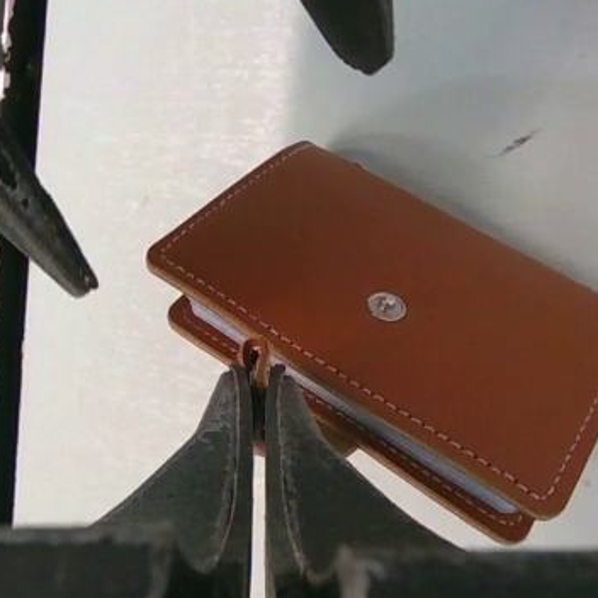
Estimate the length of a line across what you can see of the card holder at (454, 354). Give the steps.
Physical size ~ 10.3 cm
Edges: (186, 221), (596, 442)
Size in pixels = sqrt((596 - 186)**2 + (442 - 221)**2) = 466 px
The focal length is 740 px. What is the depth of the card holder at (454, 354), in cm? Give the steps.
Depth = focal length * physical size / size in pixels = 740 * 10.3 / 466 = 16.4 cm
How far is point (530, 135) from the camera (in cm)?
20.1
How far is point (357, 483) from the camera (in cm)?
9.1
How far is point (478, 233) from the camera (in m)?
0.192
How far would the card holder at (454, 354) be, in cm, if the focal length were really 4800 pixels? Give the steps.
Depth = focal length * physical size / size in pixels = 4800 * 10.3 / 466 = 106.1 cm
